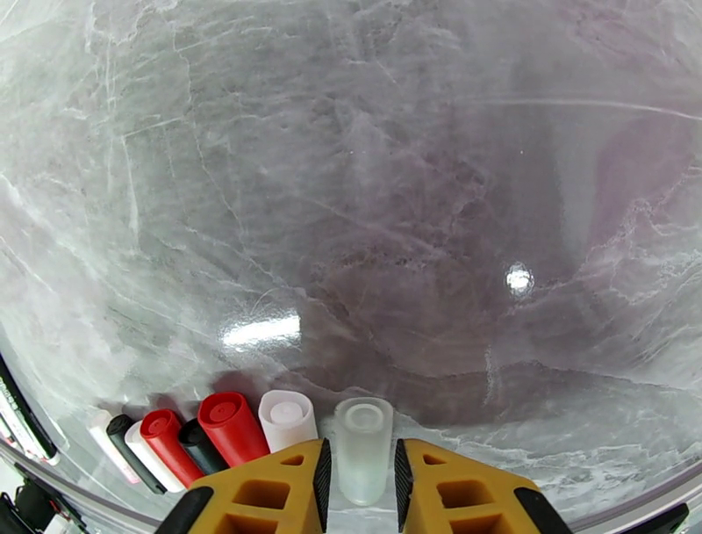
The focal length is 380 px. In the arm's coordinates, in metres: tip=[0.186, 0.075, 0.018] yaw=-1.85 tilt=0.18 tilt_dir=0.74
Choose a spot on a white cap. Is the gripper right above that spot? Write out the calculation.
White cap: pixel (286, 412)
Where the gripper would land: (372, 444)
Offset right in the picture ≈ -0.023 m
Offset up in the picture ≈ 0.009 m
Picture right, in the arm's axes = (cos(yaw), sin(yaw)) = (cos(-1.85), sin(-1.85)) = (-0.276, -0.961)
Picture up, in the arm's axes = (-sin(yaw), cos(yaw)) = (0.961, -0.276)
Move = offset right × picture right + offset up × picture up = -0.023 × (-0.276, -0.961) + 0.009 × (0.961, -0.276) = (0.015, 0.020) m
New position = tip + move = (0.186, 0.075) + (0.015, 0.020) = (0.201, 0.095) m
Length of the move = √(0.015² + 0.020²) = 0.025 m
Lined up (within 0.02 m)? 0.025 ≥ 0.02, so no
